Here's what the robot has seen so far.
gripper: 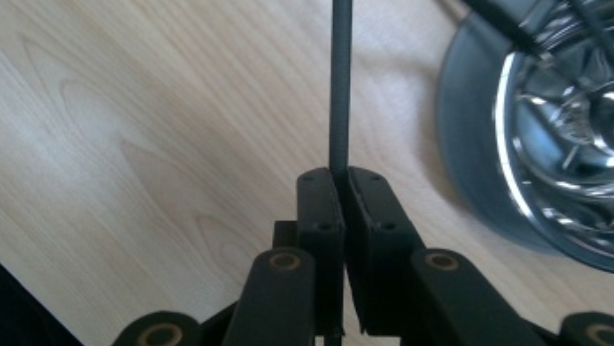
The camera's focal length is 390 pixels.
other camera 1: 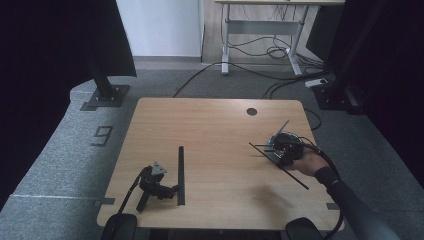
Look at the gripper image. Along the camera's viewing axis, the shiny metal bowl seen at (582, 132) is 19 centimetres out.
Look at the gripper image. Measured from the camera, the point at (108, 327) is 22 centimetres away.
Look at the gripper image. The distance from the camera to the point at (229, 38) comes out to 20 centimetres.
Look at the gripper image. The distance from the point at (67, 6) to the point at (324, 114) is 14 centimetres.
